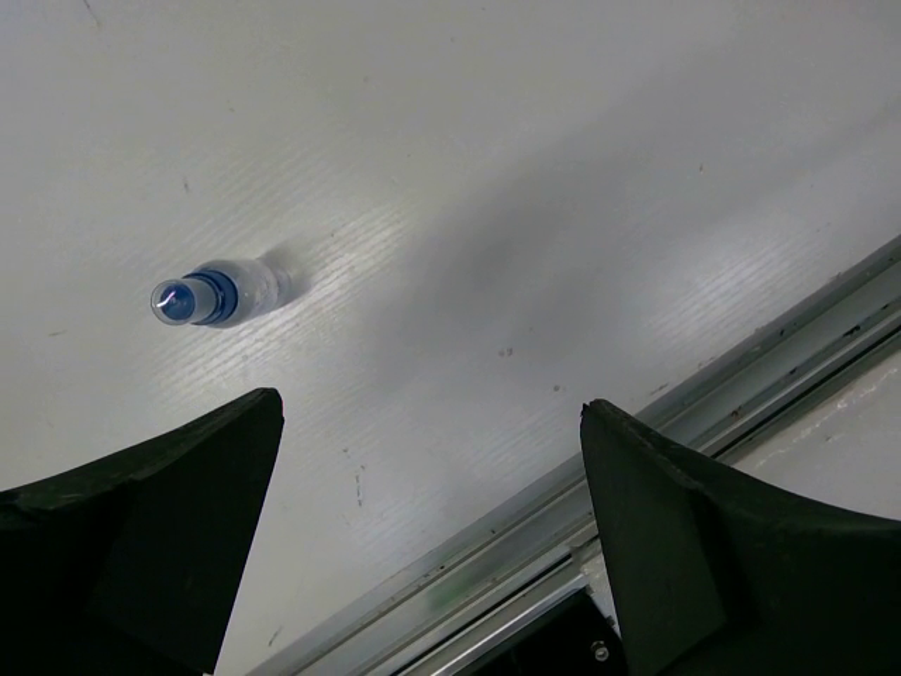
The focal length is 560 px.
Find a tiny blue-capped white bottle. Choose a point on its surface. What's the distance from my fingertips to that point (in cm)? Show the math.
Where the fingertips would meet: at (427, 405), depth ≈ 14.9 cm
Tiny blue-capped white bottle: at (223, 295), depth ≈ 22.7 cm
Forward = object depth - fingertip depth = 22.7 - 14.9 = 7.8 cm
Right of the fingertips ≈ -8.7 cm
Down from the fingertips ≈ -3.6 cm
Distance = √(forward² + right² + down²) = √(7.8² + (-8.7)² + (-3.6)²) = 12.2 cm
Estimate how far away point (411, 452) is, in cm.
34.9
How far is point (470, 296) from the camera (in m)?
0.337
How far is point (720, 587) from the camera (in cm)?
7.3
